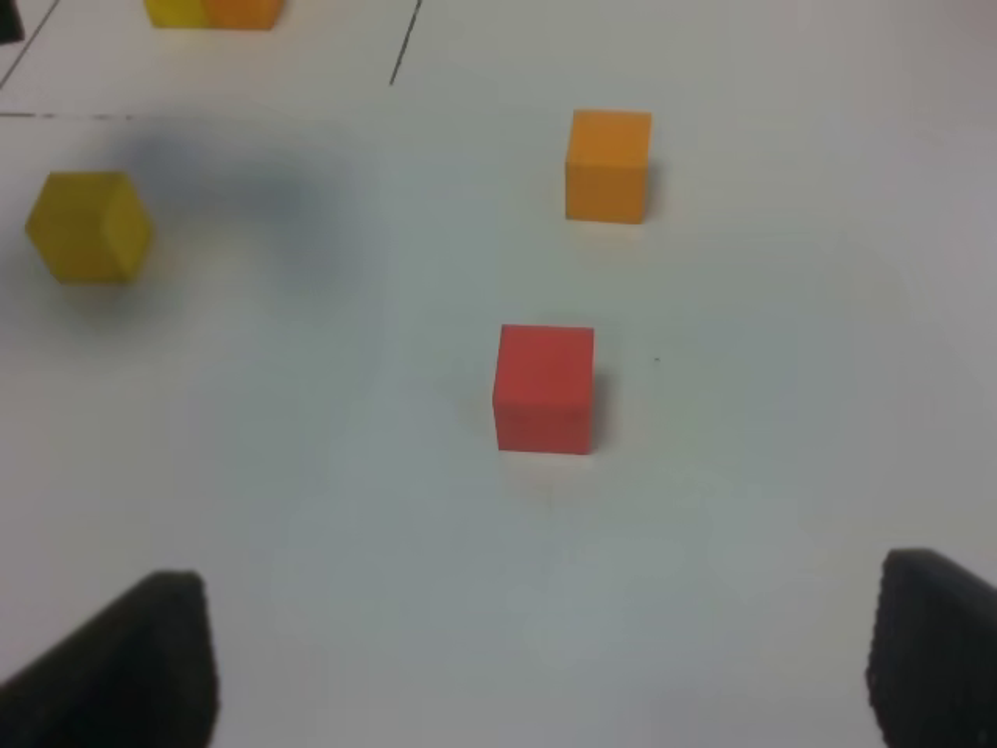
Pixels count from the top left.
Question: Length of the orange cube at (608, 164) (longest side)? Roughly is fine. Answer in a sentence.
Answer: The estimated length of the orange cube at (608, 164) is 56 mm.

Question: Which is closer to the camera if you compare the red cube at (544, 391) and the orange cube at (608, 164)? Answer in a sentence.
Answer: Of the red cube at (544, 391) and the orange cube at (608, 164), the lower depth value goes to the red cube.

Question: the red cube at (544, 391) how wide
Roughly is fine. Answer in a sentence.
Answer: The red cube at (544, 391) is roughly 41 mm across.

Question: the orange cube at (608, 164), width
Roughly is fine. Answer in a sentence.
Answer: The orange cube at (608, 164) is roughly 40 mm across.

